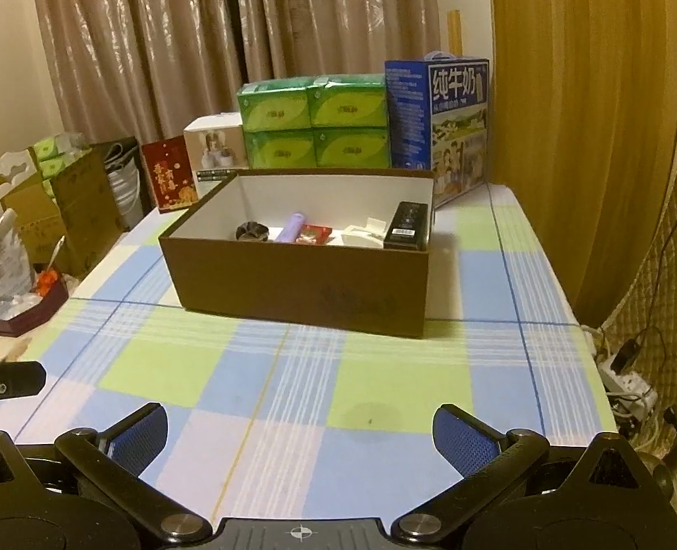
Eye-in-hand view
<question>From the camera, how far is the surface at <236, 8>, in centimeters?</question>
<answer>roughly 136.6 cm</answer>
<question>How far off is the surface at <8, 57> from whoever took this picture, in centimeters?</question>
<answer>roughly 133.9 cm</answer>
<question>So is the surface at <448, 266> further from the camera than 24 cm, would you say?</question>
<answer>yes</answer>
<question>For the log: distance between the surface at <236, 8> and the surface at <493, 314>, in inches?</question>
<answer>roughly 61.2 in</answer>
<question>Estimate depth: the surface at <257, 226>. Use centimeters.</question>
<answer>roughly 66.9 cm</answer>
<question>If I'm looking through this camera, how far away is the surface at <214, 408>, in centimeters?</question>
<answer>roughly 39.9 cm</answer>
